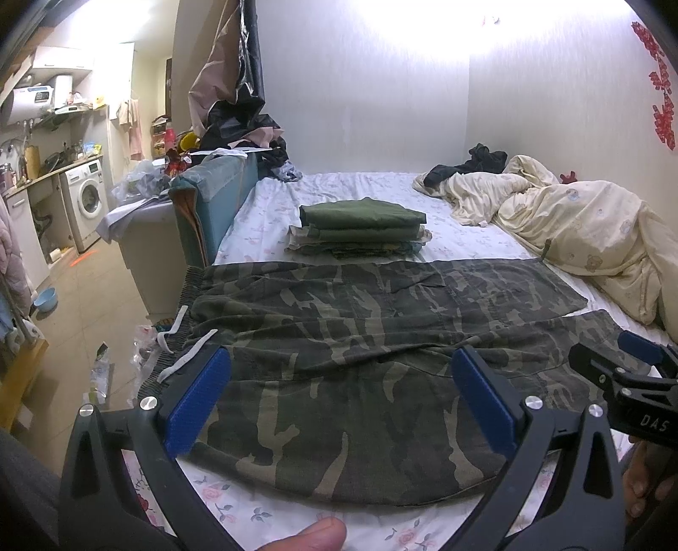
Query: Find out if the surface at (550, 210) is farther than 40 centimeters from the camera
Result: Yes
